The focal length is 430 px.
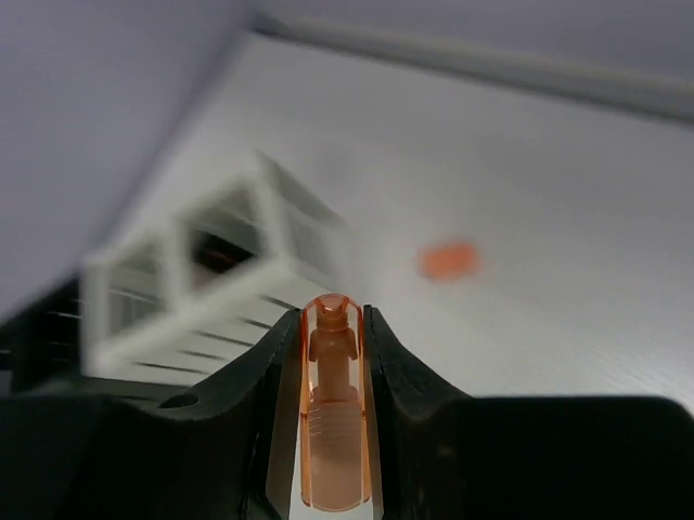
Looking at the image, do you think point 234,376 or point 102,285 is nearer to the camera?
point 234,376

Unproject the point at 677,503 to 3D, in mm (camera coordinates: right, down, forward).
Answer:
(22, 16, 29)

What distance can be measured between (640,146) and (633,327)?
0.14 m

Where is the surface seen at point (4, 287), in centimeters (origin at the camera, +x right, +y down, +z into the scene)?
(-43.3, 3.1, 53.2)

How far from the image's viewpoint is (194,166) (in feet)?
1.80

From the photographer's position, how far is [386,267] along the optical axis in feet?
1.25

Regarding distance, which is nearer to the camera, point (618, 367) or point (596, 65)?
point (618, 367)

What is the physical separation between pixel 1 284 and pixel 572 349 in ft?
2.08

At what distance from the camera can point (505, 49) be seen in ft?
1.35

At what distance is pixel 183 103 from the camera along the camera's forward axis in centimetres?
59.7

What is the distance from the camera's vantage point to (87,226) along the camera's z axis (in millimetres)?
573

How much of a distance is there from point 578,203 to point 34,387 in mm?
456

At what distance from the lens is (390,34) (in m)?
0.49

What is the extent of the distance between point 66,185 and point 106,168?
53mm

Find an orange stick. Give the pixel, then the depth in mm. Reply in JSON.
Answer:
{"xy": [331, 433], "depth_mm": 147}

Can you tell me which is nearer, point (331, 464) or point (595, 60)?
point (331, 464)

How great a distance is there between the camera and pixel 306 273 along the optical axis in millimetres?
290

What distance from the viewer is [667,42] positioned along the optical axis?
1.029 feet
